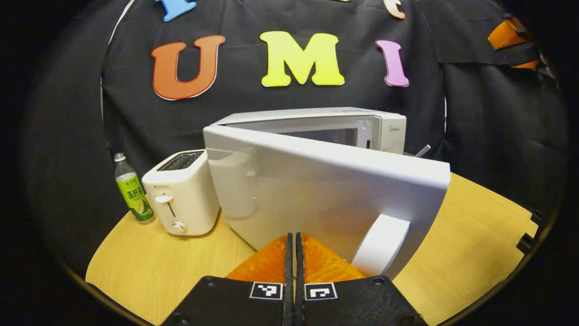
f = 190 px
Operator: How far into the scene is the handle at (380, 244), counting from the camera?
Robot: About 9.2 cm
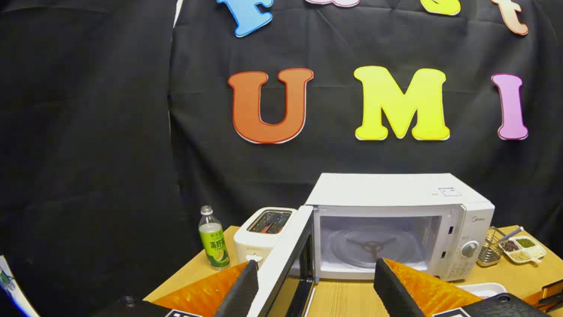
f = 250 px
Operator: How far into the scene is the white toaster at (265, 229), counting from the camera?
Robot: About 52.2 cm
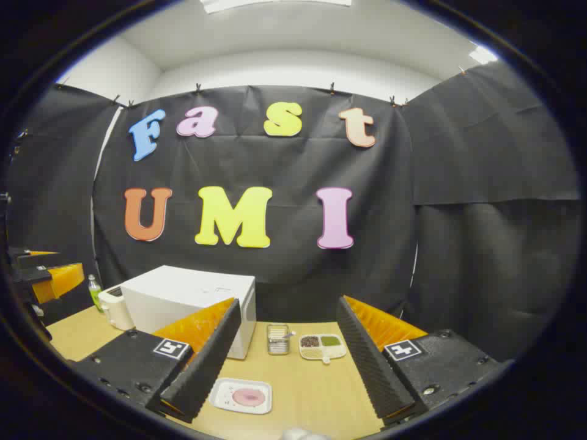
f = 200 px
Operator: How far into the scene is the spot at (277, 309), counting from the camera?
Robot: About 84.4 cm
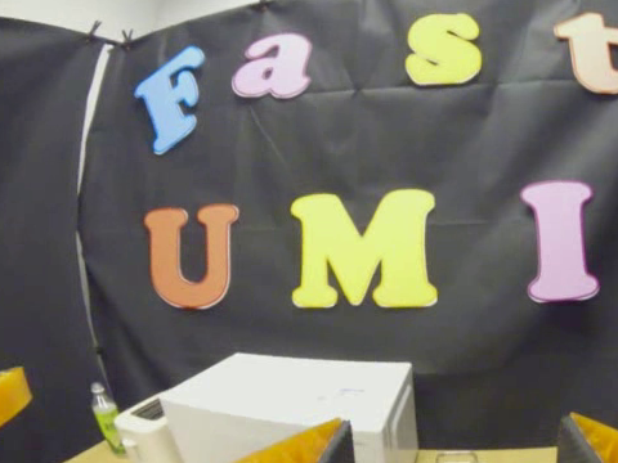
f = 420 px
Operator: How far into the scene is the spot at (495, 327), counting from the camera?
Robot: About 81.7 cm
